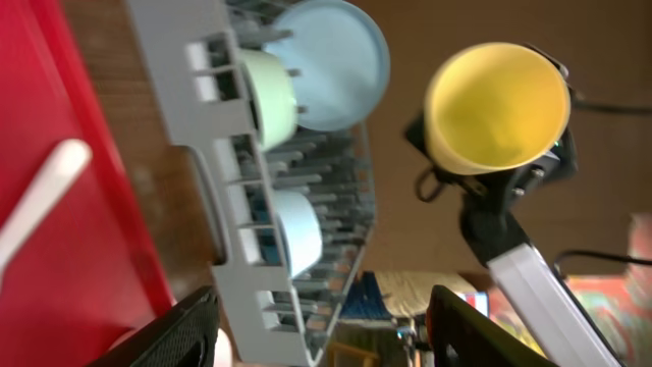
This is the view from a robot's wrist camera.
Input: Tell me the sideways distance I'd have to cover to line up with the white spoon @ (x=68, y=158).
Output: 0.193 m left
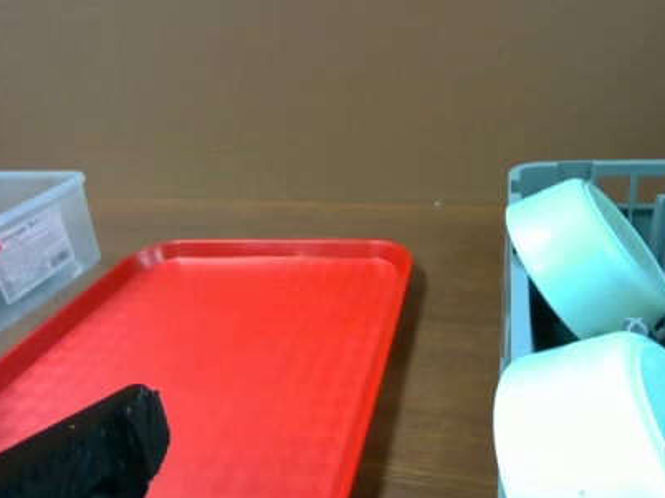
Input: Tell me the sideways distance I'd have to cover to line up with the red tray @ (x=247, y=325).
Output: 0.140 m left
